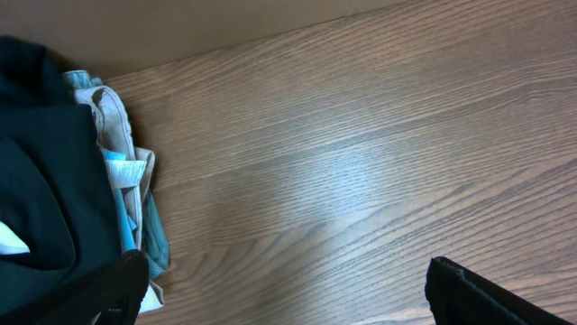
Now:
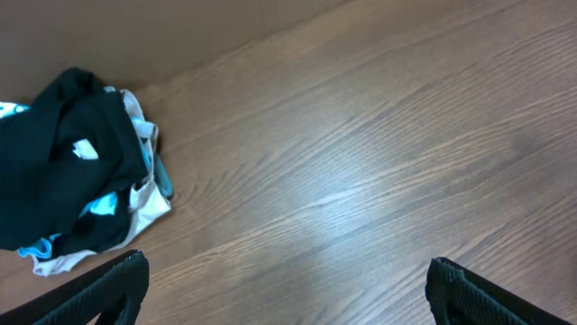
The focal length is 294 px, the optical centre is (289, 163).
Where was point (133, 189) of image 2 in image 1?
hidden
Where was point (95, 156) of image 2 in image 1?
[22, 248]
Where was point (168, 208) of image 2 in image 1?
[159, 304]
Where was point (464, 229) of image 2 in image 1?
out of view
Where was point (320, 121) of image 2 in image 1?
[414, 182]
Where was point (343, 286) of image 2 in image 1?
out of view
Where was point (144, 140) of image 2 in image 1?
[128, 190]
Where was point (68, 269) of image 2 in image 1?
out of view
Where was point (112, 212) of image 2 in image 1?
out of view
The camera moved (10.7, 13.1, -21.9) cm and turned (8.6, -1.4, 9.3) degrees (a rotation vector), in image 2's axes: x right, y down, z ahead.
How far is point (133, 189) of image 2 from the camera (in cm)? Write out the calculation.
In image 1: hidden, so can't triangulate
Estimated depth ~ 45.1 cm
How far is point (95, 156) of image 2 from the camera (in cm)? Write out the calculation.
In image 1: (22, 248)
Lens distortion: small
Without the rotation = (22, 248) rotated by (-8.6, 1.4, -9.3) degrees = (39, 340)
Shift in y = 340 - 156 = 184 px
Pixels from centre = 340 - 163 = 177 px
Depth = (focal length * move down - pixels from centre * move ahead) / shift = (294 * 13.1 - 177 * (-21.9)) / 184 = (3851.4 - (-3876.3)) / 184 = 7727.7 / 184 = 42.0 cm
